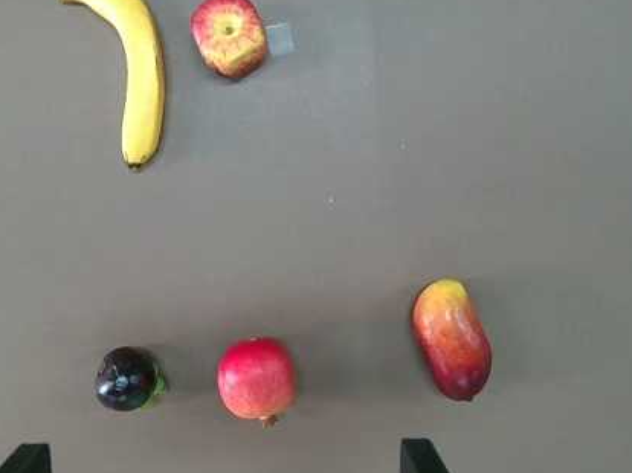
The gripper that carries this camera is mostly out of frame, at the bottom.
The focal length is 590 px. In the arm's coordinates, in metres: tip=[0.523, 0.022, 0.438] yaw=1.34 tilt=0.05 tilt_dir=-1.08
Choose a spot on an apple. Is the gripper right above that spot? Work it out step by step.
Apple: at (226, 25)
Where the gripper would land: (272, 239)
Error right in the image ~ -0.035 m
Error up in the image ~ 0.201 m
Image right, in the arm's axes = (cos(yaw), sin(yaw)) = (cos(1.34), sin(1.34)) = (0.229, 0.973)
Image up, in the arm's axes = (-sin(yaw), cos(yaw)) = (-0.973, 0.229)
Move = error right * image right + error up * image up = -0.035 * (0.229, 0.973) + 0.201 * (-0.973, 0.229) = (-0.204, 0.012) m
Target = tip + move = (0.523, 0.022) + (-0.204, 0.012) = (0.319, 0.034) m
Length of the move = sqrt((-0.204)**2 + 0.012**2) = 0.204 m
Lined up (within 0.02 m)? 0.204 >= 0.02, so no
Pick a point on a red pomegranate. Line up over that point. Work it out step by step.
Red pomegranate: at (257, 380)
Where the gripper would land: (272, 239)
Error right in the image ~ -0.015 m
Error up in the image ~ -0.125 m
Image right, in the arm's axes = (cos(yaw), sin(yaw)) = (cos(1.34), sin(1.34)) = (0.229, 0.973)
Image up, in the arm's axes = (-sin(yaw), cos(yaw)) = (-0.973, 0.229)
Move = error right * image right + error up * image up = -0.015 * (0.229, 0.973) + (-0.125) * (-0.973, 0.229) = (0.118, -0.043) m
Target = tip + move = (0.523, 0.022) + (0.118, -0.043) = (0.641, -0.021) m
Length of the move = sqrt(0.118**2 + (-0.043)**2) = 0.126 m
Lined up before moving (within 0.02 m)? 0.126 >= 0.02, so no
